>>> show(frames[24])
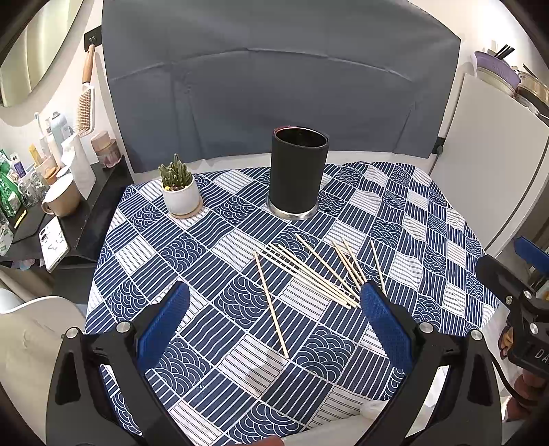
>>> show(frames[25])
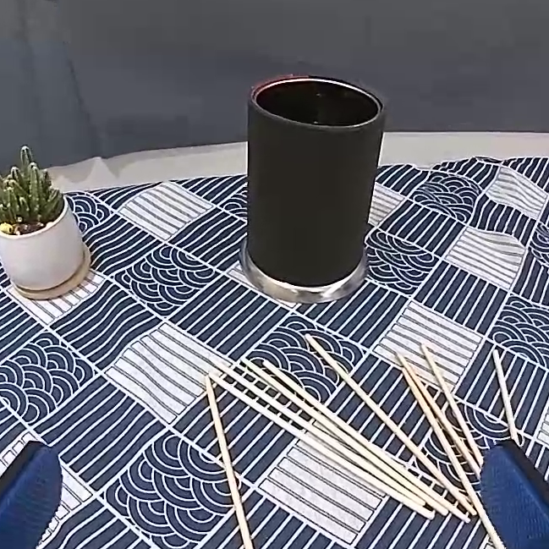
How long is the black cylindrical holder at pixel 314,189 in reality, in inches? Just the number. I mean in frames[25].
7.7
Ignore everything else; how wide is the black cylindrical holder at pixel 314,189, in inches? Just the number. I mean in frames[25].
4.0
